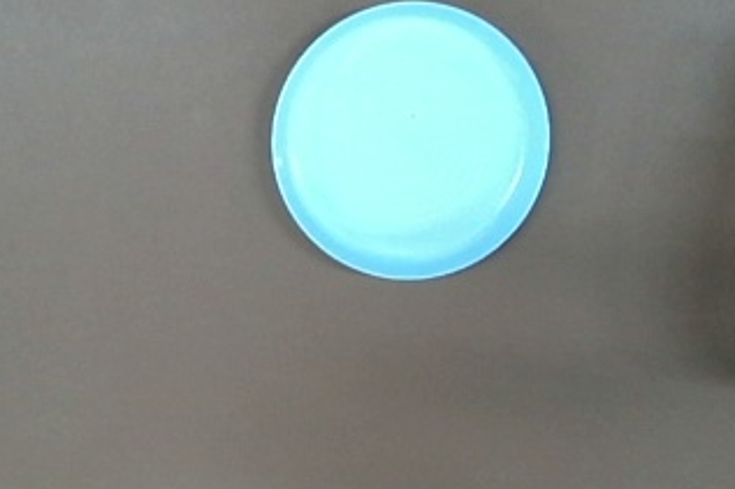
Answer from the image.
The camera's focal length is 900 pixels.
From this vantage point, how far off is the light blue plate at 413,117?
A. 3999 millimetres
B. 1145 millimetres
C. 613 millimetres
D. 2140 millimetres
C

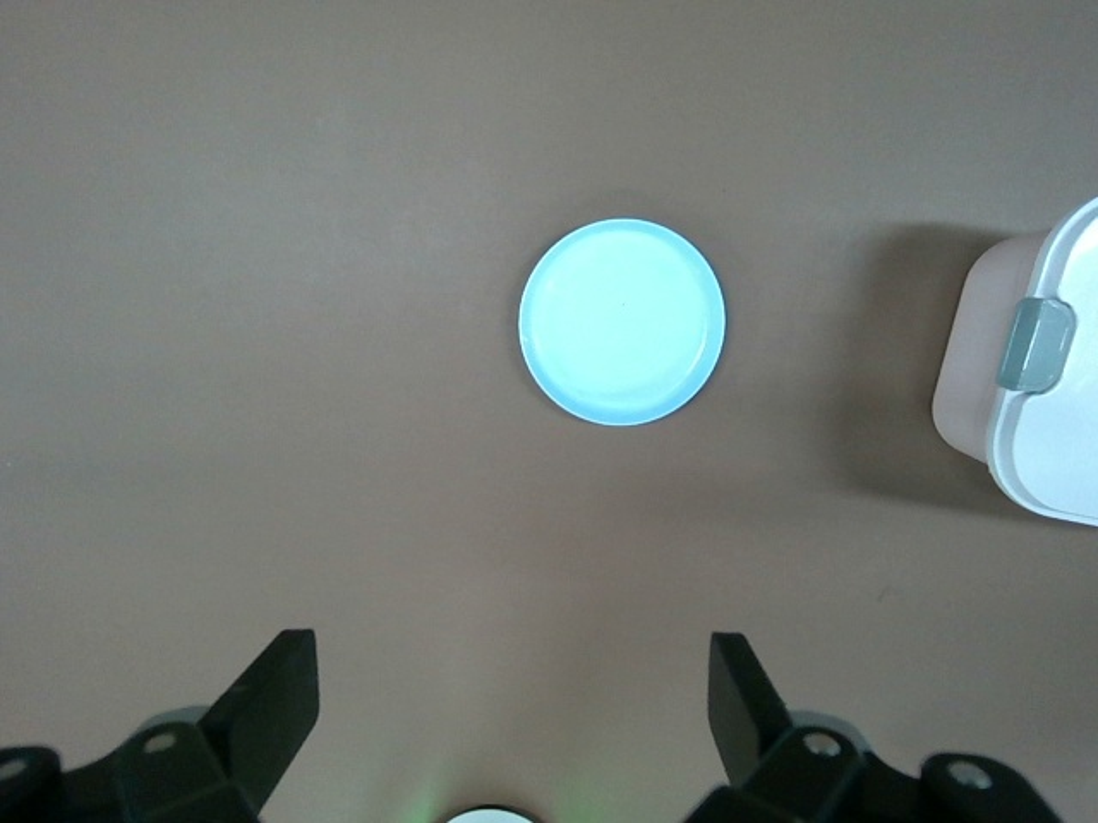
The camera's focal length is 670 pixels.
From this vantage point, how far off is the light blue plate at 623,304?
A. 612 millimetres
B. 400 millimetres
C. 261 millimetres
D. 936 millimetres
A

